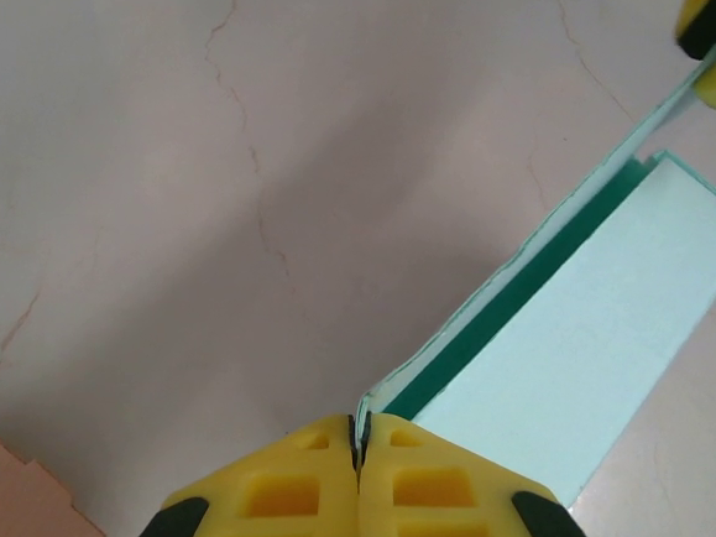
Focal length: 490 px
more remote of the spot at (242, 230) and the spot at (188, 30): The spot at (188, 30).
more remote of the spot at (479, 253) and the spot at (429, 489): The spot at (479, 253).
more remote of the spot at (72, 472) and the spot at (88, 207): The spot at (88, 207).
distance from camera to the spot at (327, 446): 8 cm.
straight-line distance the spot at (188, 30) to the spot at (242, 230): 14 cm.
